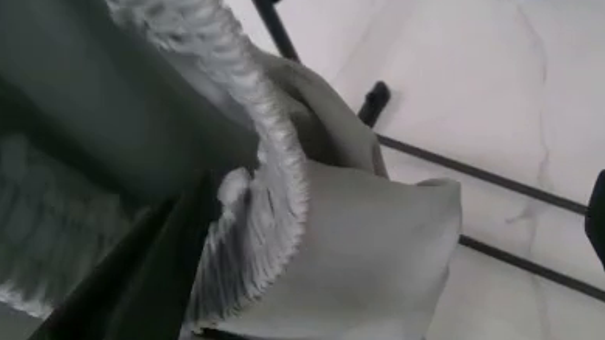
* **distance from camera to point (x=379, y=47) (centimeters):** 122.9
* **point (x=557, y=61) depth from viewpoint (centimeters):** 106.4
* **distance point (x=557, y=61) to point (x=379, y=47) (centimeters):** 41.5
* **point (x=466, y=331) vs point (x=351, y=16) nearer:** point (x=466, y=331)
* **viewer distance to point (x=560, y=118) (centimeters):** 99.5
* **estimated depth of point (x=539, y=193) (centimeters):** 93.0
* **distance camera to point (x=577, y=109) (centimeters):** 99.5
